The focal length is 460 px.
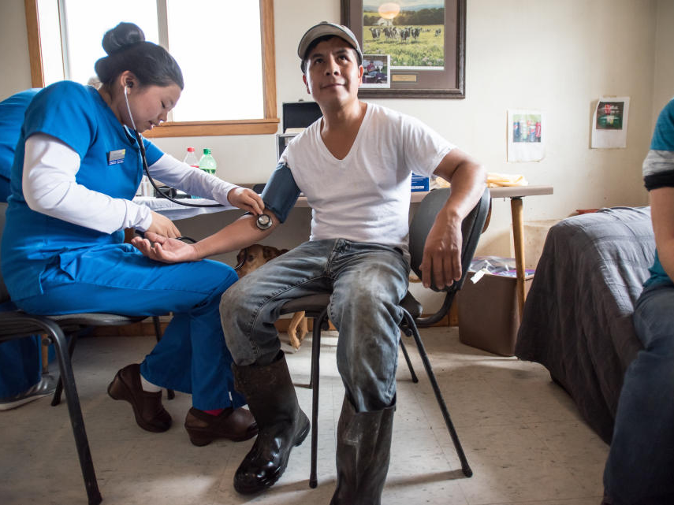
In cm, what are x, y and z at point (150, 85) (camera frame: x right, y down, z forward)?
(-46, -41, 113)

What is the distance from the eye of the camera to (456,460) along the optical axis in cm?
121

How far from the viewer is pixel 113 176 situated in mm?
1166

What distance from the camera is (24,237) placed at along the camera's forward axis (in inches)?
41.5

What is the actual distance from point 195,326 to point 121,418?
56cm

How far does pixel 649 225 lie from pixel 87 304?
1531 mm

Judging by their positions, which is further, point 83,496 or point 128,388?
point 128,388

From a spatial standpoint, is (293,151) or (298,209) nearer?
(293,151)

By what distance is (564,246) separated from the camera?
4.63ft

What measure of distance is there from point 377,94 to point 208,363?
160 centimetres

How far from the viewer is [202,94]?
244 cm

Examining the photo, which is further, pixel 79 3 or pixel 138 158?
pixel 79 3

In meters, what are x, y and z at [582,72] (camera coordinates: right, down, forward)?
(1.25, -0.92, 2.35)

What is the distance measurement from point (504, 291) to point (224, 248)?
3.87 ft

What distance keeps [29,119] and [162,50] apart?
1.14 ft

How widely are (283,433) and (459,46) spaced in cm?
197

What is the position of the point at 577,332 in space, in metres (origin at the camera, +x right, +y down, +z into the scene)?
(0.70, 0.23, 1.35)

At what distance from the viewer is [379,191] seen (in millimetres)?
1240

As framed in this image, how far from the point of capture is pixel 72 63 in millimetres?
2377

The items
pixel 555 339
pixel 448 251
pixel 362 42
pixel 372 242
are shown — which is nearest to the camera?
pixel 448 251

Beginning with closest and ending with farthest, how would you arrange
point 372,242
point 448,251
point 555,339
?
point 448,251 < point 372,242 < point 555,339

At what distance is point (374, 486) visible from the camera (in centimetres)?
96

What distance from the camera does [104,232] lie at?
116 centimetres
